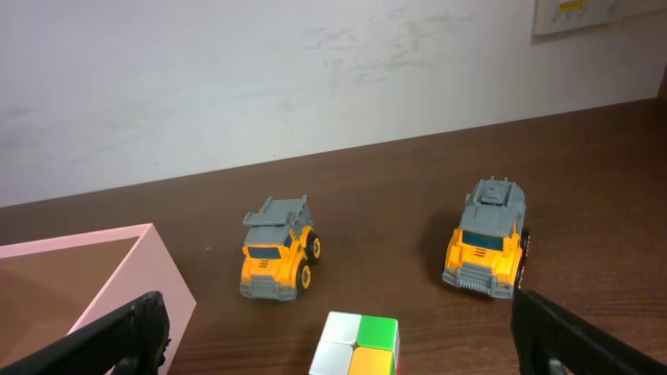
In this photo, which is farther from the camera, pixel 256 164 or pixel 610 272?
pixel 256 164

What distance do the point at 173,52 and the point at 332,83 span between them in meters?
0.263

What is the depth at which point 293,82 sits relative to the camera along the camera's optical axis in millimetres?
571

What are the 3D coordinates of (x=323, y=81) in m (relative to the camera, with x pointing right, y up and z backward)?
(-0.012, 0.177, -0.572)

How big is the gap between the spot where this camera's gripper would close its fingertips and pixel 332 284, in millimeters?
250

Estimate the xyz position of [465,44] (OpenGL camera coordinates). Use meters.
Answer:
(0.220, 0.232, -0.549)

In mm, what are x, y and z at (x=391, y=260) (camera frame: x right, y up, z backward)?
(63, -78, -353)

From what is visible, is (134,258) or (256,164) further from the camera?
(256,164)

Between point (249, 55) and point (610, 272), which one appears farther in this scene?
point (249, 55)

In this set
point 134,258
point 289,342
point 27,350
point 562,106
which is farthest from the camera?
point 562,106

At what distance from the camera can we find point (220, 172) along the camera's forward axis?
0.630 m

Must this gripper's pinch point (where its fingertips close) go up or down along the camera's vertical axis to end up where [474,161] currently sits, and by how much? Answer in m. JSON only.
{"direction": "up", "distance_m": 0.071}

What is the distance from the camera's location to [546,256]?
321 mm

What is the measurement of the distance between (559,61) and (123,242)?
0.682 metres

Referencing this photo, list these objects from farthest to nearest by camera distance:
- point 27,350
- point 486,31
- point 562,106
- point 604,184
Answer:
point 562,106 → point 486,31 → point 604,184 → point 27,350

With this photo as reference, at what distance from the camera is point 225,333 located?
0.307 metres

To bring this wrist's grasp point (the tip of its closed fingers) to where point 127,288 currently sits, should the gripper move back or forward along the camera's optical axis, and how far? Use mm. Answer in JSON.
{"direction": "forward", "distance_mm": 154}

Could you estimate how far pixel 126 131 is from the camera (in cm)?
60.3

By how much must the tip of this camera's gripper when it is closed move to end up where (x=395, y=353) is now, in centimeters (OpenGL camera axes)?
(4.3, -7.5, -12.6)

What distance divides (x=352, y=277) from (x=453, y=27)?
43.4 centimetres

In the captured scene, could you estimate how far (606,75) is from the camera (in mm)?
580

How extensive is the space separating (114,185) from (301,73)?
428 mm

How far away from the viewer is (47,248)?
0.301 metres

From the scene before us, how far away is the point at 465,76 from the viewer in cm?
57.3

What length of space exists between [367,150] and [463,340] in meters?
0.390

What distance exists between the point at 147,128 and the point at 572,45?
742 millimetres

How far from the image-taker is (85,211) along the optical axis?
1.906ft
